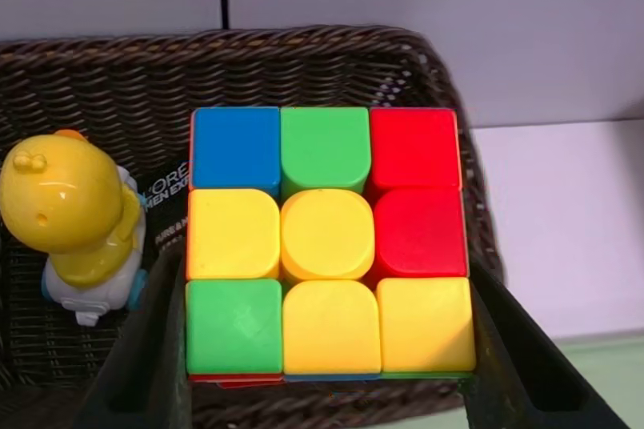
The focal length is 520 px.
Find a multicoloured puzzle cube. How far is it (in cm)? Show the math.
Pixel: (326, 240)
Opposite edges: (188, 247), (466, 247)
Size in the image = 466 − 188 = 278 px
Real size ≈ 5.9 cm
Distance = focal length × real size ÷ size in the image = 520 × 5.9 ÷ 278 = 11.0 cm
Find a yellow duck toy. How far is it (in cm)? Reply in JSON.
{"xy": [74, 213], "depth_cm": 21.2}
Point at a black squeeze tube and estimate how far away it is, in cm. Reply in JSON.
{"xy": [170, 201], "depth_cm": 29.5}
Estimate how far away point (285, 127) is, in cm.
11.5
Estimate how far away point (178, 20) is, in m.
0.256
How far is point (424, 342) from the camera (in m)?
0.105
